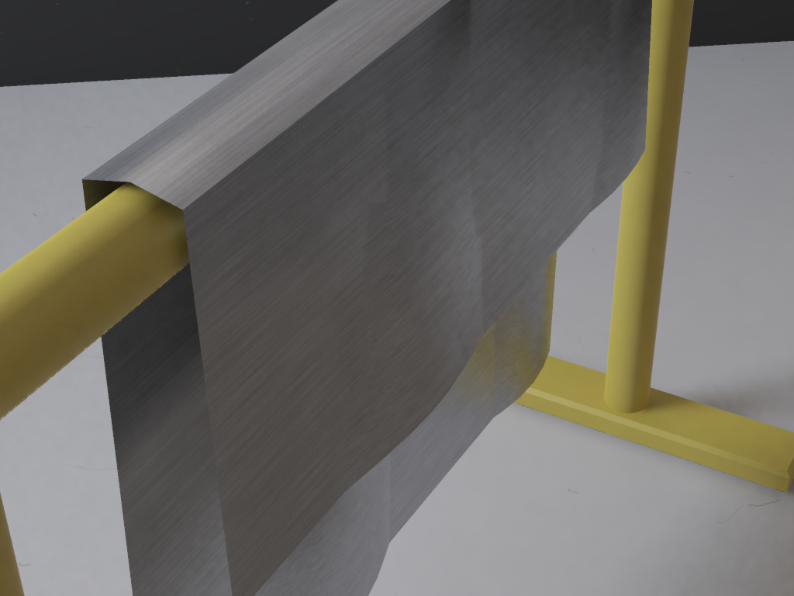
Tell me the distance from the viewpoint to the surface at (761,327).
(a) 0.713 m
(b) 0.425 m
a
Tell me the distance from the viewpoint to the surface at (480,497).
(a) 0.332 m
(b) 0.179 m
(c) 0.616 m
(d) 0.097 m
c
Tell me the distance from the viewpoint to the surface at (395,177).
(a) 0.871 m
(b) 0.545 m
(c) 0.341 m
c
Tell me the distance from the viewpoint to the surface at (88,37).
(a) 0.928 m
(b) 2.058 m
(c) 3.065 m
(d) 1.382 m
a
Tell me the distance from the viewpoint to the surface at (774,429).
(a) 0.631 m
(b) 0.914 m
a
